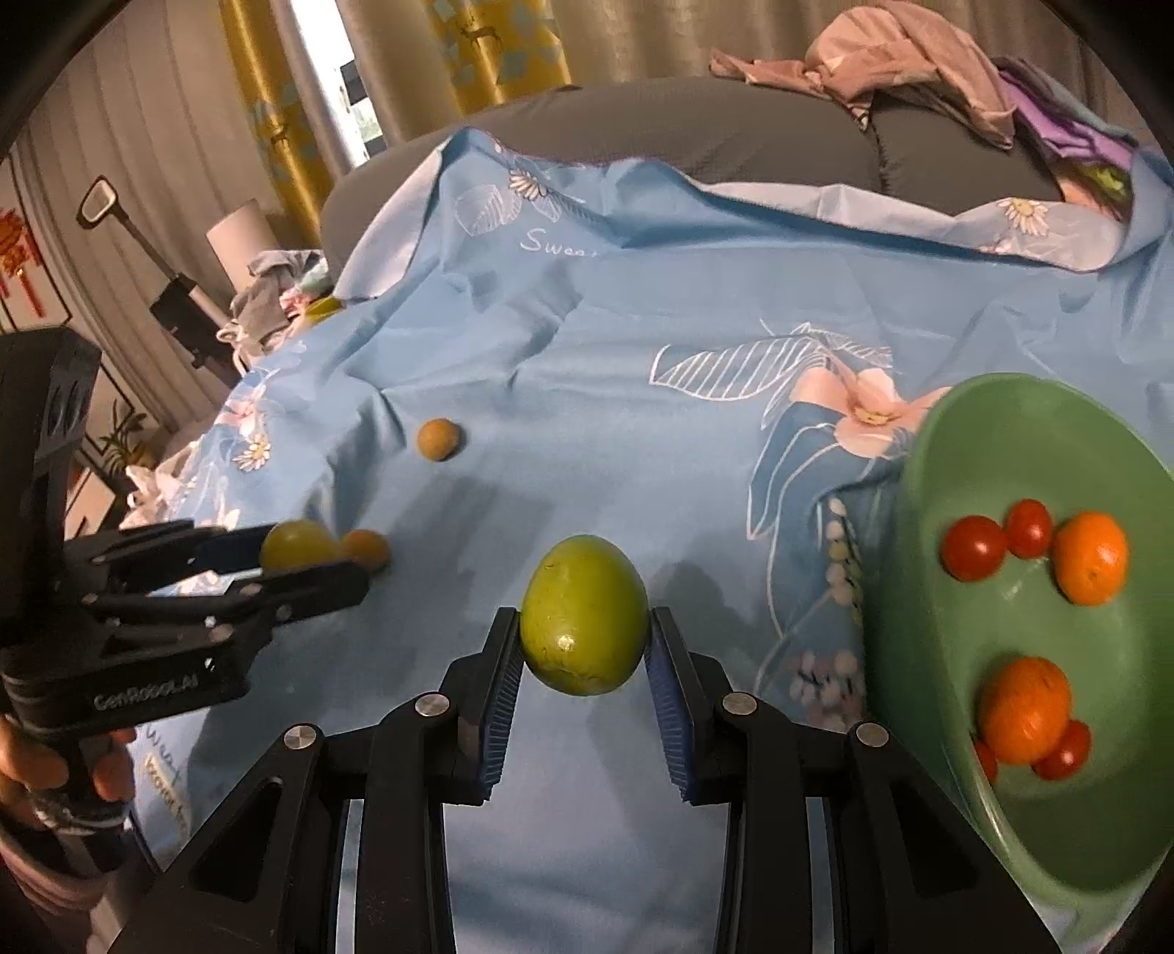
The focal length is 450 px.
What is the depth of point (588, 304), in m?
0.349
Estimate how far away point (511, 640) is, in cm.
10.4
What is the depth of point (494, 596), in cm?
20.5
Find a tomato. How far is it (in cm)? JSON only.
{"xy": [972, 544], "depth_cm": 13.6}
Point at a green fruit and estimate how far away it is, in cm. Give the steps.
Location: (585, 607)
Edges: (521, 615), (647, 615)
Size in pixels = 647 - 521 = 126 px
Real size ≈ 3.1 cm
Distance from the camera = focal length * real size / size in pixels = 450 * 3.1 / 126 = 11.1 cm
